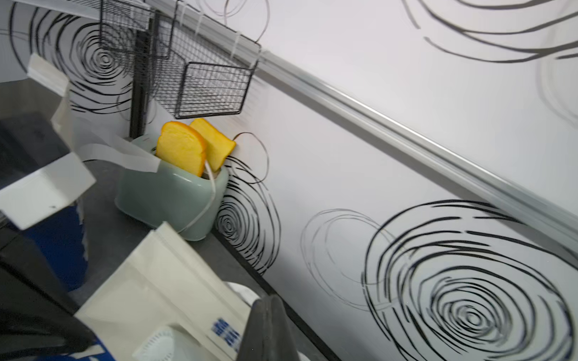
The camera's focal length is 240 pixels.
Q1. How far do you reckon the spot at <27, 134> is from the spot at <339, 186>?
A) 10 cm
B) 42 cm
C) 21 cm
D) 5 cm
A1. B

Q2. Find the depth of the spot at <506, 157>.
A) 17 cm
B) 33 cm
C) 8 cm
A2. B

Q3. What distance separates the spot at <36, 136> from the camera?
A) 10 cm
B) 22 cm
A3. A

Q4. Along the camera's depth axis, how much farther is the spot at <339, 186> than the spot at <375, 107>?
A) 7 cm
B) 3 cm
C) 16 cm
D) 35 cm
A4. A

